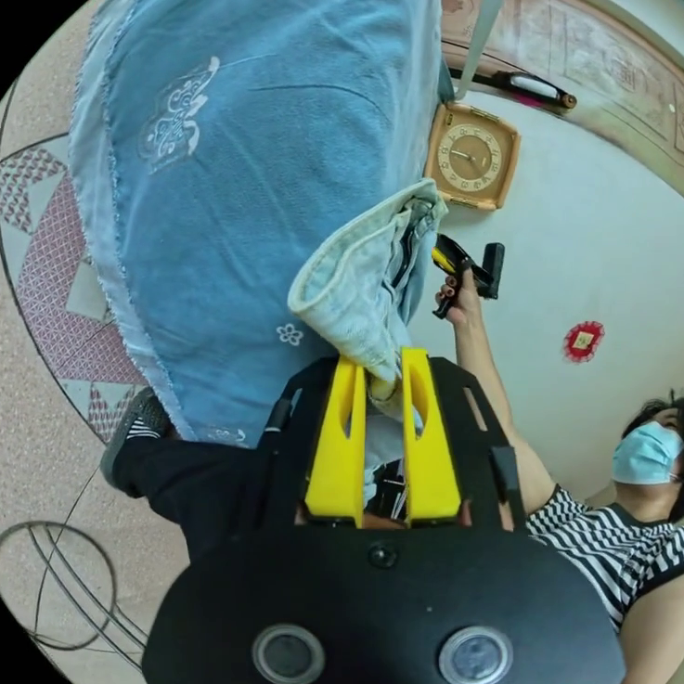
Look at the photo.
depth at the spot at x=505, y=210: 104 centimetres.
the spot at x=537, y=401 depth estimate: 154 centimetres.
the spot at x=590, y=324 depth (from camera): 112 centimetres.
depth at the spot at x=587, y=229: 89 centimetres.
camera depth of the spot at x=468, y=212: 112 centimetres.
camera depth of the spot at x=599, y=333: 112 centimetres.
Euclidean the spot at x=587, y=229–the spot at x=537, y=401: 126 centimetres.
